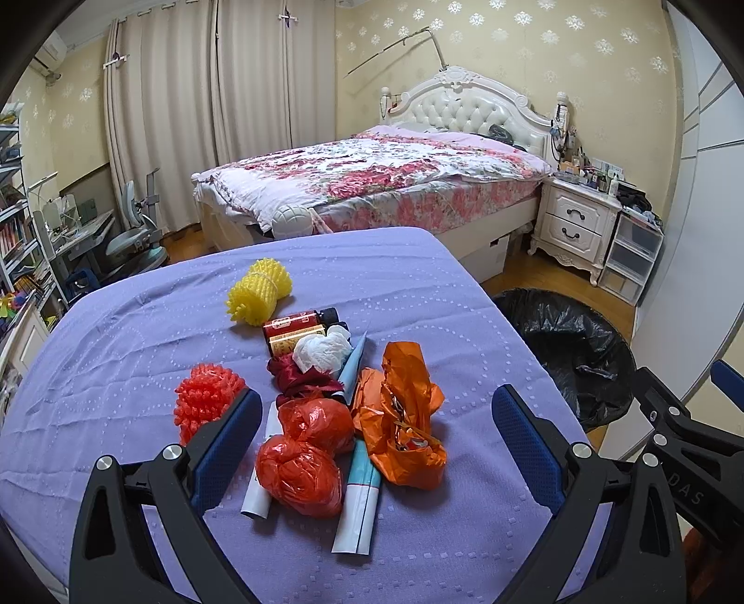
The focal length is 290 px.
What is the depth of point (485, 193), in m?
1.063
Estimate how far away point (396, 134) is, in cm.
203.7
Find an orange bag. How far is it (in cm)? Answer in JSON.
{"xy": [399, 413], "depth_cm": 15.3}
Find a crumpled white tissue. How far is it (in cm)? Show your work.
Pixel: (323, 351)
Opposite edges: (296, 344), (350, 354)
Span in the image = sqrt((350 - 296)^2 + (354 - 344)^2) = 55 px
Real span ≈ 4.1 cm
Distance from the camera = focal length * real span / span in the image = 290 * 4.1 / 55 = 21.6 cm
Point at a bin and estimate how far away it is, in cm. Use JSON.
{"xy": [567, 348], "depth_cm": 40.5}
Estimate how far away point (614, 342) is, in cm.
34.1
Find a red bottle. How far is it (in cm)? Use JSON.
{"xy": [290, 322], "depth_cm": 24.9}
